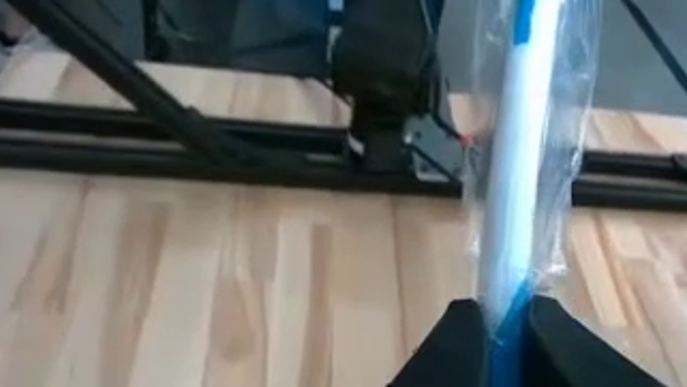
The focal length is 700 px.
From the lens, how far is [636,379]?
0.074 meters

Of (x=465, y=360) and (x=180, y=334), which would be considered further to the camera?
(x=180, y=334)

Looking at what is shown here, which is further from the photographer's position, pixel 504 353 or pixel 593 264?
pixel 593 264

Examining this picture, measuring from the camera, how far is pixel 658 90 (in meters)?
2.652

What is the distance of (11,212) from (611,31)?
2.969 metres

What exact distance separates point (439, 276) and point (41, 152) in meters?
0.345

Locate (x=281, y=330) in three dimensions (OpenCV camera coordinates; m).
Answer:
(-0.043, 0.100, 0.515)

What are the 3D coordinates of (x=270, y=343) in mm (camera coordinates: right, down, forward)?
(-50, 107, 506)

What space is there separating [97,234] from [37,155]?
9.9 centimetres

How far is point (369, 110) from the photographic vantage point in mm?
609

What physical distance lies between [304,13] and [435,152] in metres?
1.857

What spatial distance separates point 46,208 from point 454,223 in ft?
1.099

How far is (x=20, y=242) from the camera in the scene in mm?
557

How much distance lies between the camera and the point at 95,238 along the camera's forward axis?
0.568 meters

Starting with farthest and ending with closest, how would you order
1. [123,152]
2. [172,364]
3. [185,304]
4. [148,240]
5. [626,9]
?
[626,9]
[123,152]
[148,240]
[185,304]
[172,364]

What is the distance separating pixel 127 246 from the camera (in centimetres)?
56.4

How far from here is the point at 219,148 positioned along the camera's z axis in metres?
0.617

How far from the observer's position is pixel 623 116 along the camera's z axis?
0.800 m

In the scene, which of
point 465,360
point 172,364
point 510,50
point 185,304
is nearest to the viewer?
point 465,360

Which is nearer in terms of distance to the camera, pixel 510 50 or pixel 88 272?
pixel 510 50

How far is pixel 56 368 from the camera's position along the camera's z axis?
0.475m

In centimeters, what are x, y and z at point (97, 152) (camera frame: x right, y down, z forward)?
(-20.4, -3.4, 62.5)

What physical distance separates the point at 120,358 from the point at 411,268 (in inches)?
8.98
